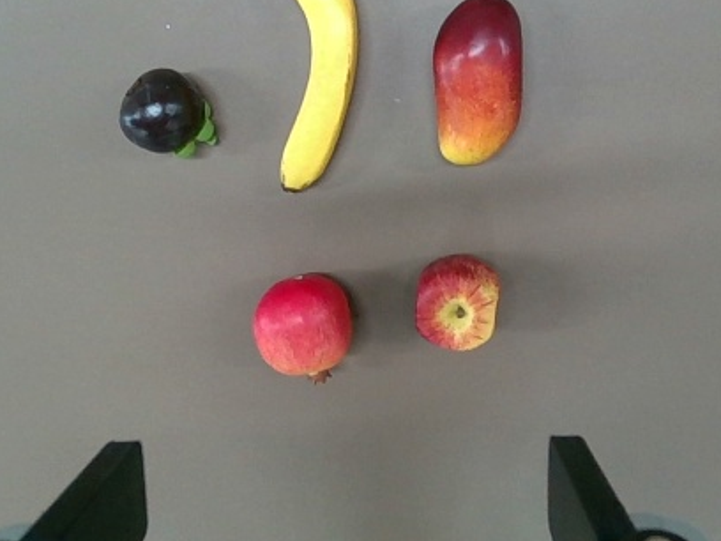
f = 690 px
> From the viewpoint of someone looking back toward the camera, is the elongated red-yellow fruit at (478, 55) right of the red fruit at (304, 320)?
no
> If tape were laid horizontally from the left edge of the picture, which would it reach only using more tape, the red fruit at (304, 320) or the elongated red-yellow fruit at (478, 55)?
the elongated red-yellow fruit
